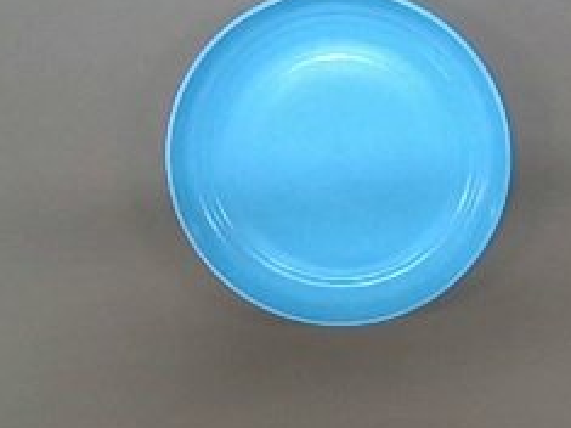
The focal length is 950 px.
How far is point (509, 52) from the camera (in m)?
0.554
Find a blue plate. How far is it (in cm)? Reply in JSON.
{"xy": [338, 132], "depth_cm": 55.4}
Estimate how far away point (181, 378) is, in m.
0.588
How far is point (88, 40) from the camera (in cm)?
54.6
